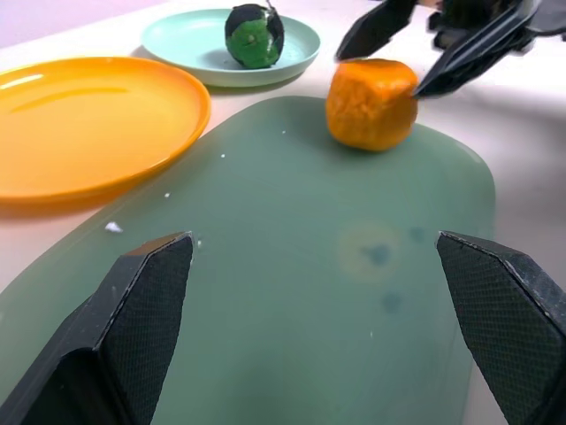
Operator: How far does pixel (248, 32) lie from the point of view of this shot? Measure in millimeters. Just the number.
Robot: 337
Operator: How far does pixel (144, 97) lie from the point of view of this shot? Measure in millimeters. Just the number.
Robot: 314
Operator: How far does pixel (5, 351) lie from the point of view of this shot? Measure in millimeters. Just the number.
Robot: 148
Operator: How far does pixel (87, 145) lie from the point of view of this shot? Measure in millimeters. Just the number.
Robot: 258
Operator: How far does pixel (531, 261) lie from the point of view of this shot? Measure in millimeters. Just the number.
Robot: 73
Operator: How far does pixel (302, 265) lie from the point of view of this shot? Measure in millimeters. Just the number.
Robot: 189
